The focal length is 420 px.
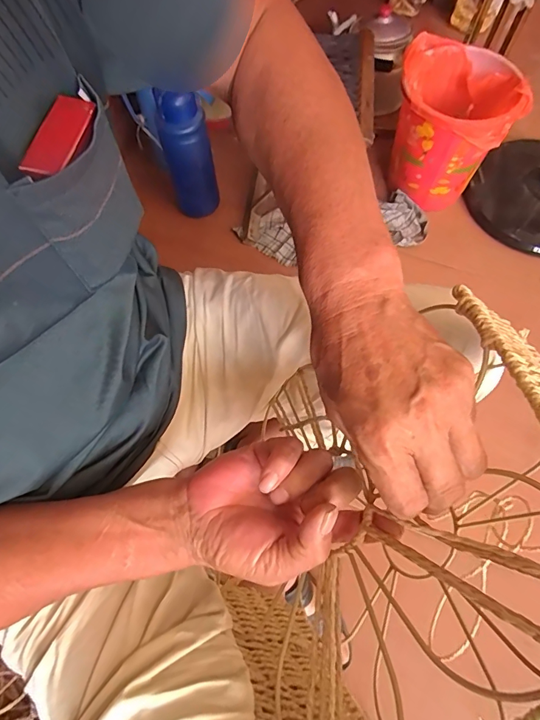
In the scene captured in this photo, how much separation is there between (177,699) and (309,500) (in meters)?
0.162

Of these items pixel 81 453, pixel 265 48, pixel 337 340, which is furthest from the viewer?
pixel 81 453

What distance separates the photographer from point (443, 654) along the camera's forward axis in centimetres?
50.3

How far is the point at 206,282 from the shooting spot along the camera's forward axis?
1.547 ft

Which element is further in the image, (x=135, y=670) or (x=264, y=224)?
(x=264, y=224)

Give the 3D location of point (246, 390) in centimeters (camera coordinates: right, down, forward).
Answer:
(-2.5, 3.3, 45.1)

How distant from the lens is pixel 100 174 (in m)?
0.247

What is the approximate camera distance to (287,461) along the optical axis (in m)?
0.298

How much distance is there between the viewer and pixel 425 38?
88.2 centimetres

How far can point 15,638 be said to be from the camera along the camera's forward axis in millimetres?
340

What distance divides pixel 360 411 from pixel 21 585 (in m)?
0.262

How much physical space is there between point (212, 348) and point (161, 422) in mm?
99

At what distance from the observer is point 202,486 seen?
1.025ft

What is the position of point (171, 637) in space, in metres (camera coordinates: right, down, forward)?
(-0.074, 0.210, 0.315)

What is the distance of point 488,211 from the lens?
3.560 ft

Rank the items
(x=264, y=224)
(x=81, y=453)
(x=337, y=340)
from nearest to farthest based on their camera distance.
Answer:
1. (x=337, y=340)
2. (x=81, y=453)
3. (x=264, y=224)

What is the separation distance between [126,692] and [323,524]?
179 millimetres

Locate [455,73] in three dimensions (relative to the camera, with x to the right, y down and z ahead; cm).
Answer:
(39.8, -61.5, 89.3)

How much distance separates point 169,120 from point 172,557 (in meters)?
0.795

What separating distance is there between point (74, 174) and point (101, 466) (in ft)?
0.778

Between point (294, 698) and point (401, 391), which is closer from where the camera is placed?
point (401, 391)

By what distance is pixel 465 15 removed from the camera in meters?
1.264
